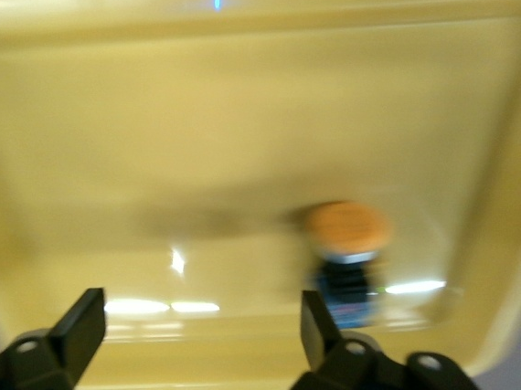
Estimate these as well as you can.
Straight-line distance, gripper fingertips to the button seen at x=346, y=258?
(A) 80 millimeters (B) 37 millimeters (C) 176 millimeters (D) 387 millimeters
A
